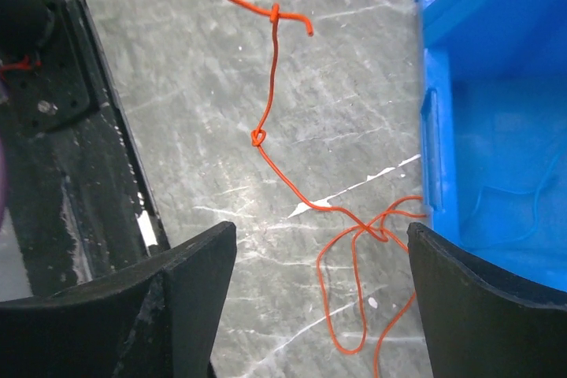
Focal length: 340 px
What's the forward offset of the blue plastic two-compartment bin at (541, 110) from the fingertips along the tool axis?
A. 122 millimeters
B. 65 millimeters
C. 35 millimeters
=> A. 122 millimeters
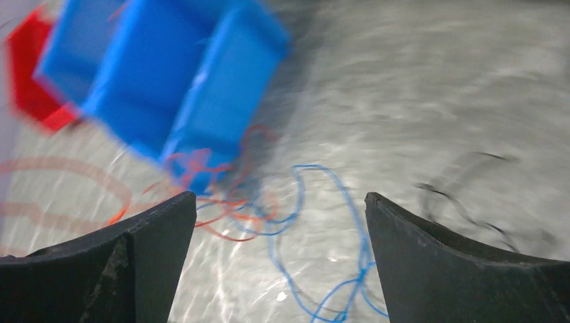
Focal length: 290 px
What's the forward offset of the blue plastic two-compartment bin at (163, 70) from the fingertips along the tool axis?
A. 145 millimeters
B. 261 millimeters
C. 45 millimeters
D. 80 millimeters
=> B. 261 millimeters
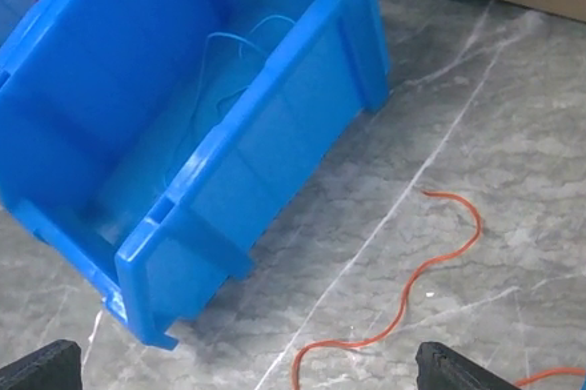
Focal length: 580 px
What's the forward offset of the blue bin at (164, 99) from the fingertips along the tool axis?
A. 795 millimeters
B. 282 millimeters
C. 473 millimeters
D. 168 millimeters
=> B. 282 millimeters
